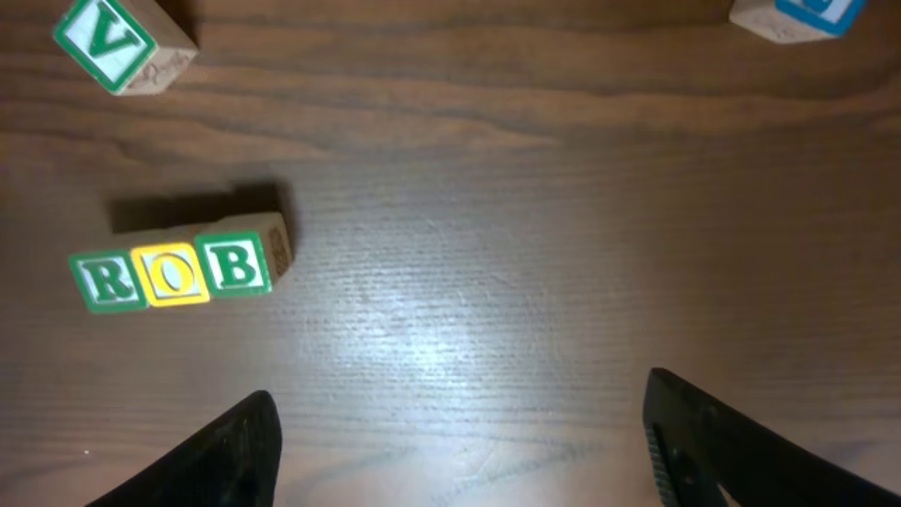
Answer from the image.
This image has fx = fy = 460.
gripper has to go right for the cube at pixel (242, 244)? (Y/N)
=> N
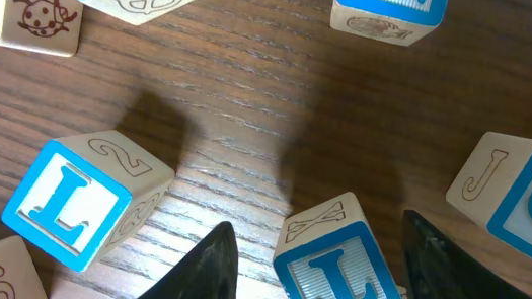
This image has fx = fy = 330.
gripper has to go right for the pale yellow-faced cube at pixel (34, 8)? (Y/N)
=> N
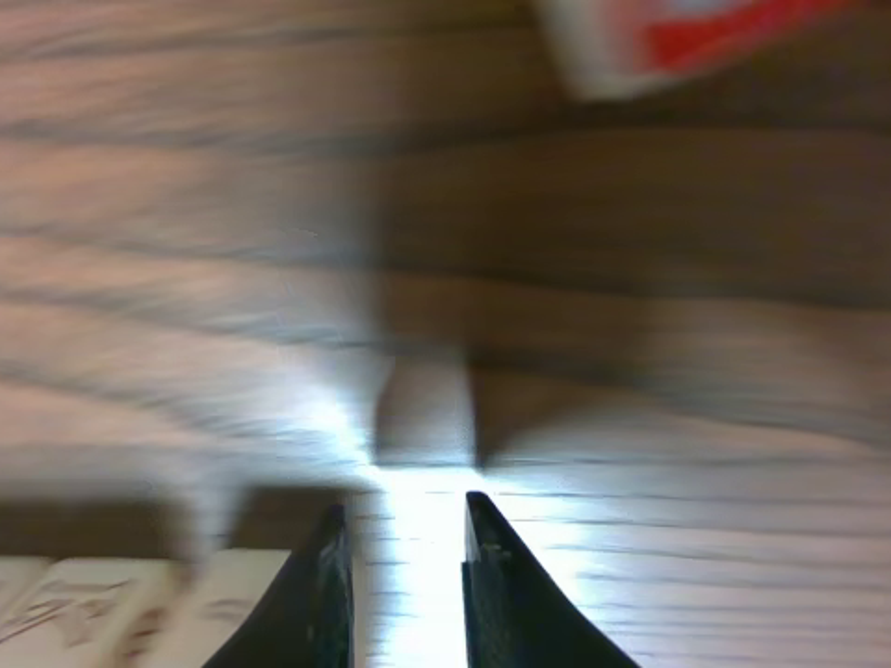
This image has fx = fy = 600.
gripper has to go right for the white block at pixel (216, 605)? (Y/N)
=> N
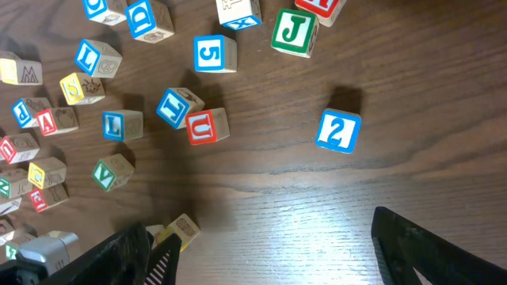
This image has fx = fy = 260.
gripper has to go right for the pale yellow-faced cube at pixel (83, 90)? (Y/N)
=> N
